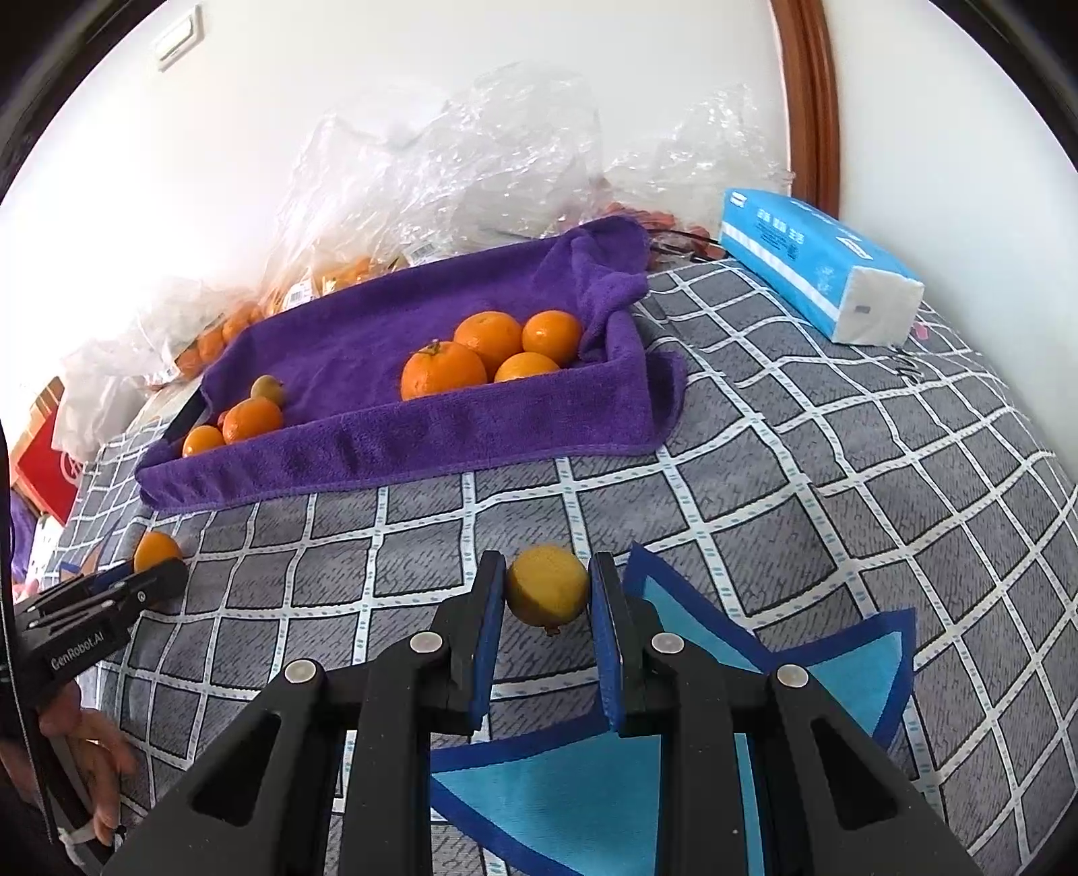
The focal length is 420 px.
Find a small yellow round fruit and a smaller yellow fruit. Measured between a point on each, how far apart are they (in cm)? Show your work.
Small yellow round fruit: pixel (548, 579), depth ≈ 10.6 cm
Smaller yellow fruit: pixel (267, 387), depth ≈ 23.5 cm
Gap across the image ≈ 20.8 cm
Depth gap = 23.5 - 10.6 = 12.9 cm
Total distance = √(gap across the image² + depth gap²) = √(20.8² + 12.9²) = 24.5 cm
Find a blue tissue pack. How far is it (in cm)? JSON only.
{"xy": [840, 281], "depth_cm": 17.4}
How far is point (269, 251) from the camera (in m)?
0.407
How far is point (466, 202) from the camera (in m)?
0.313
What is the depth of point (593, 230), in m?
0.306
